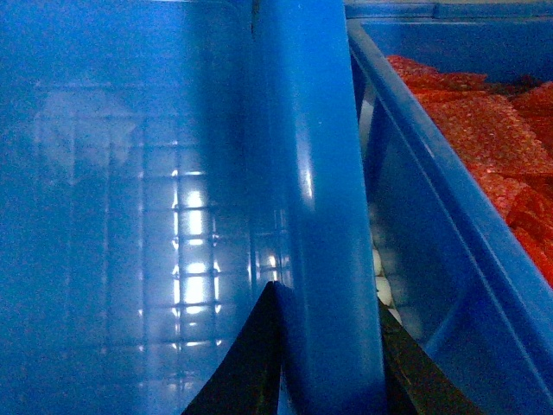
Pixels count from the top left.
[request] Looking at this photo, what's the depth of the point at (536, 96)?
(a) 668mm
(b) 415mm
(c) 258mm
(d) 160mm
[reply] (b)
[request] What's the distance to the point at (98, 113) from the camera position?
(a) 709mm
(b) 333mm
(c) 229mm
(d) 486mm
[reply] (c)
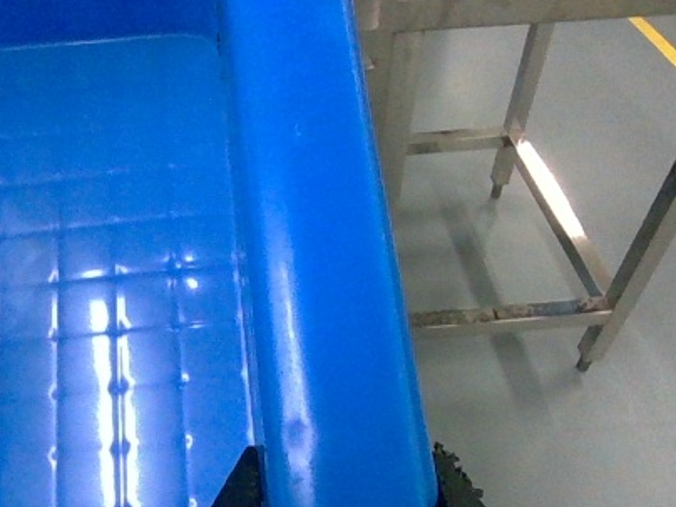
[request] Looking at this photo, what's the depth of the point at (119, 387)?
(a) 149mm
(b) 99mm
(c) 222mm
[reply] (c)
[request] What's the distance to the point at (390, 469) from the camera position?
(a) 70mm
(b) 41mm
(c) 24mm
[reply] (a)
